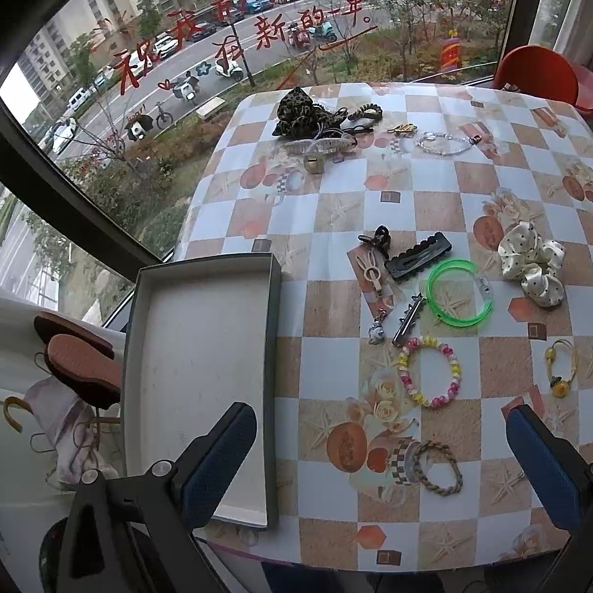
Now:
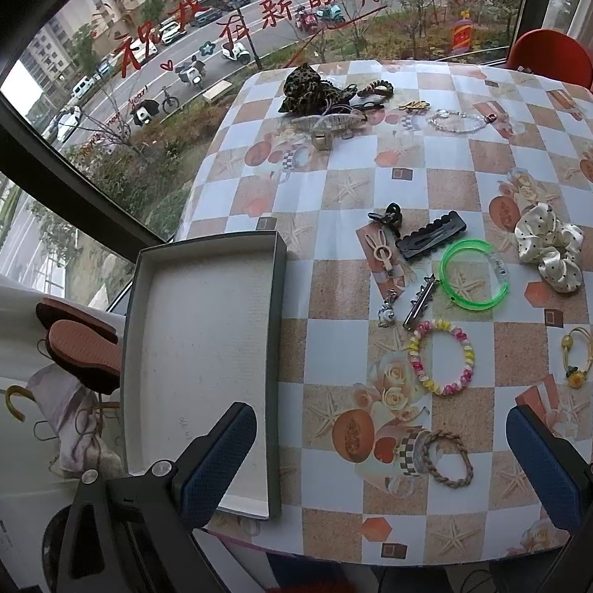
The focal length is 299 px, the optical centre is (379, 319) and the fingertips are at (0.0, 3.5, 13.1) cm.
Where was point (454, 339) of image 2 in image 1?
[441, 355]
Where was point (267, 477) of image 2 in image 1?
[265, 487]
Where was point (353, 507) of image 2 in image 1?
[348, 516]
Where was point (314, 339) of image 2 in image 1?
[308, 356]
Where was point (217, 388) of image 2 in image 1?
[215, 403]
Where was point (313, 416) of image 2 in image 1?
[308, 430]
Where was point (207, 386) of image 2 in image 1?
[206, 402]
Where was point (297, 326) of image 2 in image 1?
[292, 344]
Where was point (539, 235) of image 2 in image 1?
[521, 253]
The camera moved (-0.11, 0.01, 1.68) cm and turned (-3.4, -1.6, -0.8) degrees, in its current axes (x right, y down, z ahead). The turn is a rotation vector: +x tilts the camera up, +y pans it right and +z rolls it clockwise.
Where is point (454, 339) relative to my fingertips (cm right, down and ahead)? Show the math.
Match in image 1: (441, 355)
Lens distortion: small
Without the rotation = (441, 355) rotated by (3.4, 1.6, 0.8) degrees = (449, 338)
Shift in x = 449 - 454 = -5 px, too small to triangulate
Depth by eye ≈ 29.2 cm
Right of the camera ≈ 7.5 cm
Down from the camera ≈ 2.1 cm
From the fingertips = (right, down, depth) - fingertips = (7.5, 2.1, 29.2) - (0.0, 3.5, 13.1) = (7.5, -1.4, 16.1) cm
Is that point where the fingertips would close? no
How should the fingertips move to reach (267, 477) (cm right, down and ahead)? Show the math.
Match in image 1: (265, 487)
Lens distortion: too large to triangulate
Depth by eye ≈ 23.4 cm
Right of the camera ≈ -10.3 cm
Down from the camera ≈ 14.6 cm
From the fingertips = (right, down, depth) - fingertips = (-10.3, 14.6, 23.4) - (0.0, 3.5, 13.1) = (-10.3, 11.1, 10.3) cm
Is that point where the fingertips would close? no
